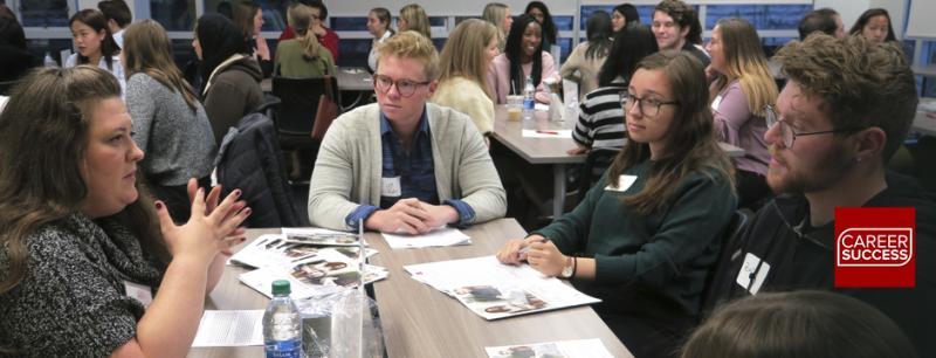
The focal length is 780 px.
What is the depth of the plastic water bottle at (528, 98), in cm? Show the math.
Edge pixels: (529, 76), (529, 121)
True size ≈ 29.6 cm
Size in the image = 121 - 76 = 45 px
Depth = focal length * true size / size in the image = 780 * 29.6 / 45 = 513.1 cm
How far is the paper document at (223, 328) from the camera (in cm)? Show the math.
Edge pixels: (195, 336), (263, 335)
True size ≈ 14.8 cm
Size in the image = sqrt((263 - 195)^2 + (336 - 335)^2) = 68 px
Depth = focal length * true size / size in the image = 780 * 14.8 / 68 = 169.8 cm
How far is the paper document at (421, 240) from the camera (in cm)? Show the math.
Edge pixels: (386, 242), (468, 235)
True size ≈ 24.4 cm
Size in the image = sqrt((468 - 386)^2 + (242 - 235)^2) = 82 px
Depth = focal length * true size / size in the image = 780 * 24.4 / 82 = 232.1 cm
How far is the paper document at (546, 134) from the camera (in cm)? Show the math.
Edge pixels: (521, 133), (572, 134)
True size ≈ 29.5 cm
Size in the image = sqrt((572 - 521)^2 + (134 - 133)^2) = 51 px
Depth = focal length * true size / size in the image = 780 * 29.5 / 51 = 451.2 cm
